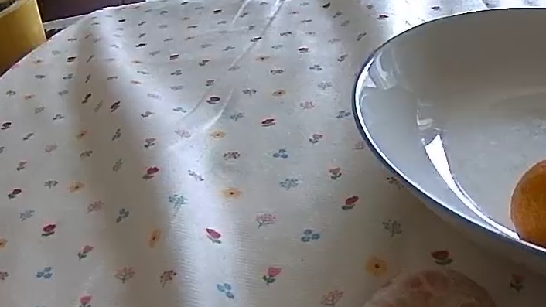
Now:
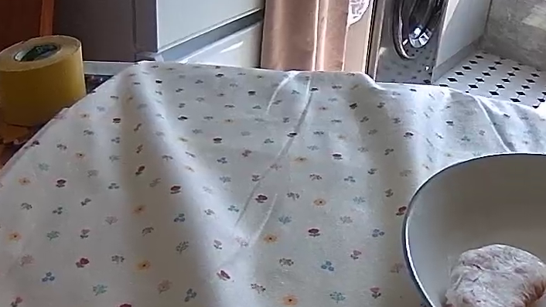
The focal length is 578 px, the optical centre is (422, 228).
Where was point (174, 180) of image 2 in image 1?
[118, 96]
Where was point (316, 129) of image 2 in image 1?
[283, 30]
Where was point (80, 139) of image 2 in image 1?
[31, 83]
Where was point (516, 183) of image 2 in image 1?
[504, 39]
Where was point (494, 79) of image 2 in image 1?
hidden
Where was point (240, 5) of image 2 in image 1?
out of view
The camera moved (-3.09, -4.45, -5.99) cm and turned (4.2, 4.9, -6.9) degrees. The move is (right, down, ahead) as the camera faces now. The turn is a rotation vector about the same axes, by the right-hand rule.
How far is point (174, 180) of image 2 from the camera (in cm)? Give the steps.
In image 1: (118, 96)
Lens distortion: too large to triangulate
Depth by eye ≈ 32.7 cm
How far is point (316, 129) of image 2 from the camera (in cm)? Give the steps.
In image 1: (283, 30)
Lens distortion: too large to triangulate
Depth by eye ≈ 43.1 cm
